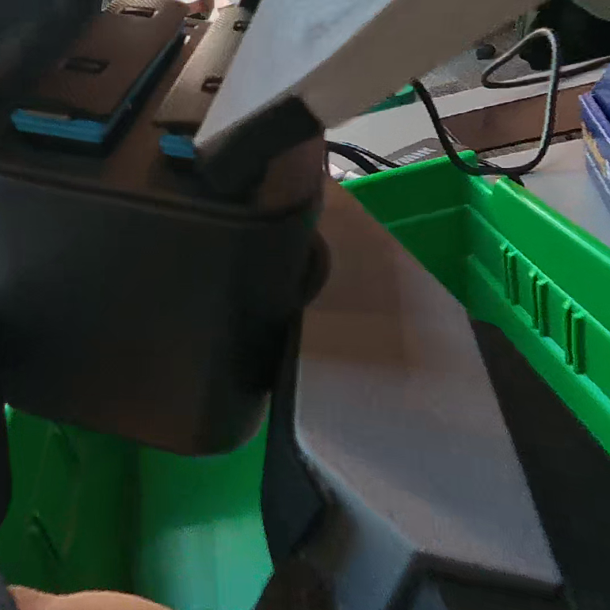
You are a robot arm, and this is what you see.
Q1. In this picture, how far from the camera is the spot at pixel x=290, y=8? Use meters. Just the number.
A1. 0.063

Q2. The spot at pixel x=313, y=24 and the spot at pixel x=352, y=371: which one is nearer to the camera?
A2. spot at pixel x=313, y=24

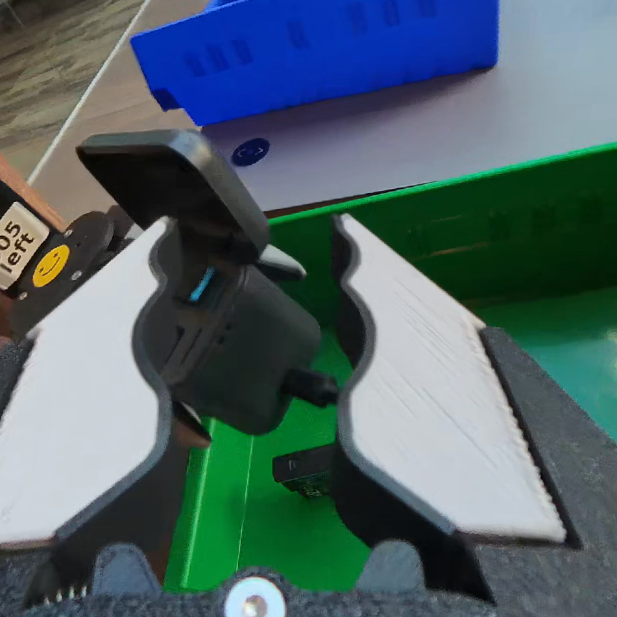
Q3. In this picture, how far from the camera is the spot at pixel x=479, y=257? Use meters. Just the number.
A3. 0.335

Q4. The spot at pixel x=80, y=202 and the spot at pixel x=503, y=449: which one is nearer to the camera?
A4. spot at pixel x=503, y=449

